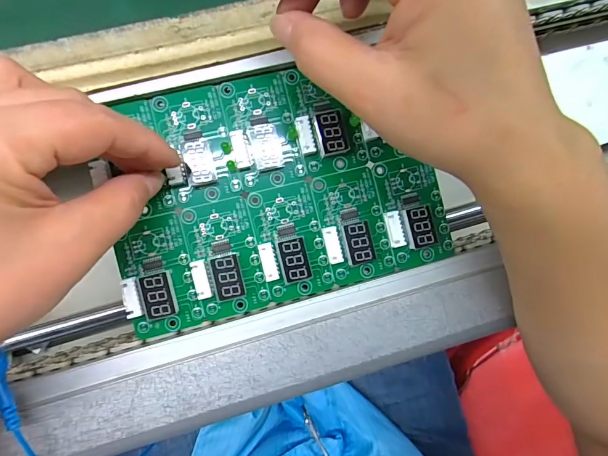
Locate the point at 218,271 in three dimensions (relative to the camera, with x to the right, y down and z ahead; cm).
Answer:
(-4.4, 2.3, 19.4)

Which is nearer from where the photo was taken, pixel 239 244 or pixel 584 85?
pixel 239 244

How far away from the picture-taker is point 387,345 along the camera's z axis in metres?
0.199

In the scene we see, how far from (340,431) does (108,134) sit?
13.07 inches

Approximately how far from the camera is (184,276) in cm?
19.9

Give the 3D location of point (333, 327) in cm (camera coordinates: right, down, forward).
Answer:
(1.6, 5.3, 19.6)

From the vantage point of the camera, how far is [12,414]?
0.541 feet

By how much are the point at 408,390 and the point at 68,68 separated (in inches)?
14.58

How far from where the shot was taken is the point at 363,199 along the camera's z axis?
0.211 meters

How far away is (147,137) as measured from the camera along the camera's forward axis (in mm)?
156

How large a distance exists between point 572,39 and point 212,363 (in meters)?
0.338

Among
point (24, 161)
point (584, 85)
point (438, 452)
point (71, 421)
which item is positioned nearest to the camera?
point (24, 161)

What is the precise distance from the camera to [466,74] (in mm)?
120

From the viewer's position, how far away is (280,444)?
346 mm

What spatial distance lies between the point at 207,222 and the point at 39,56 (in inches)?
4.44

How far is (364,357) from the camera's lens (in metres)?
0.198

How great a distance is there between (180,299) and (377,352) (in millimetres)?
110

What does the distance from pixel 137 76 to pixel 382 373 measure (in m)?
0.328

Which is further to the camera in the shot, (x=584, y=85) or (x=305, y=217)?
(x=584, y=85)

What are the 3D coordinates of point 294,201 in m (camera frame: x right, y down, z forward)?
(-0.005, -0.015, 0.207)

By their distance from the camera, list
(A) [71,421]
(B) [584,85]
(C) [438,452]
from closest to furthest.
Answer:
(A) [71,421]
(B) [584,85]
(C) [438,452]

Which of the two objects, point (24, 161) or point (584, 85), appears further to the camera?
point (584, 85)

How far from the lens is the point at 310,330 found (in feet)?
0.639
